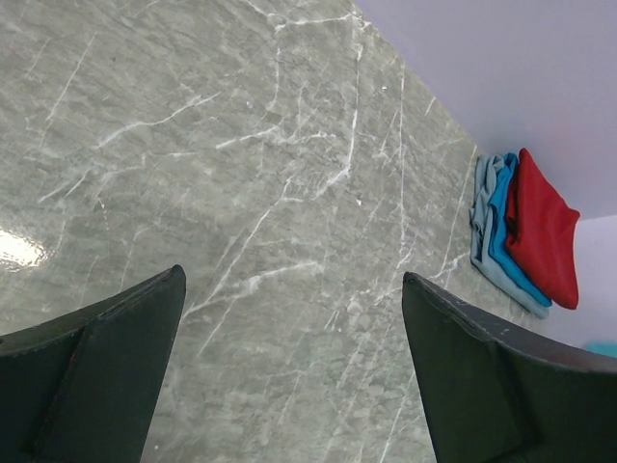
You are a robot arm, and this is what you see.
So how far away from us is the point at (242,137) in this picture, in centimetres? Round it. 37 cm from the camera.
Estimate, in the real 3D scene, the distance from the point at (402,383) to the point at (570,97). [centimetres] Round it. Around 52 cm, point to point.
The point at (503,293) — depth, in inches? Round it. It's about 28 in away.
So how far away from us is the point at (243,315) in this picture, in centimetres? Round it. Roughly 34 cm.
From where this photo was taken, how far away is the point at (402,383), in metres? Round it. Somewhere near 0.47 m.
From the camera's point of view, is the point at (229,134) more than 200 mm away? Yes.
